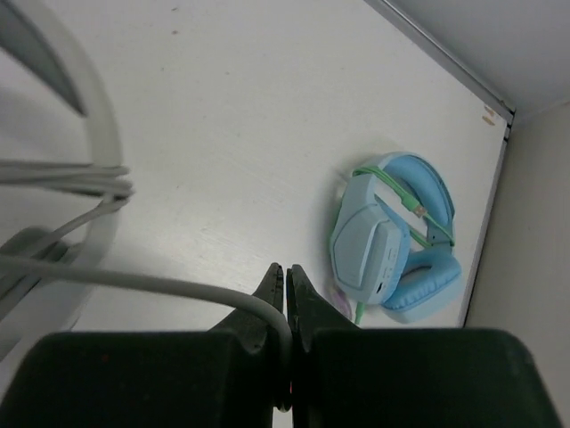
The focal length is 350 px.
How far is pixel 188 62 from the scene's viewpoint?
1.292ft

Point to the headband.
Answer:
(101, 143)

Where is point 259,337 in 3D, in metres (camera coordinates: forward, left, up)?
(0.072, 0.006, -0.025)

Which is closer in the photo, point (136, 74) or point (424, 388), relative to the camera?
point (424, 388)

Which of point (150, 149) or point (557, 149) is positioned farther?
point (557, 149)

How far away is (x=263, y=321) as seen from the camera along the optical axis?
85mm

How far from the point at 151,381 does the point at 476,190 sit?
0.640m

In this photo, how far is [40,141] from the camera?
1.082 ft

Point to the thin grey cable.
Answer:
(134, 281)

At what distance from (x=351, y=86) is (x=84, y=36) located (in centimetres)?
32.4

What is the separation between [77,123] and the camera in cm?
34.4

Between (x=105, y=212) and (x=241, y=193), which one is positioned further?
(x=241, y=193)

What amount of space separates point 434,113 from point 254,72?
11.79 inches

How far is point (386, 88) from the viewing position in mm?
513

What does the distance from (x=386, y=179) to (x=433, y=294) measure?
0.145m

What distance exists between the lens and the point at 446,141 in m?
0.559

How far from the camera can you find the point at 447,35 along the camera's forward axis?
1.926 ft

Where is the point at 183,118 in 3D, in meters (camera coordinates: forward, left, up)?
(0.388, 0.117, 0.109)

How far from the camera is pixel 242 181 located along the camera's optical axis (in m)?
0.411
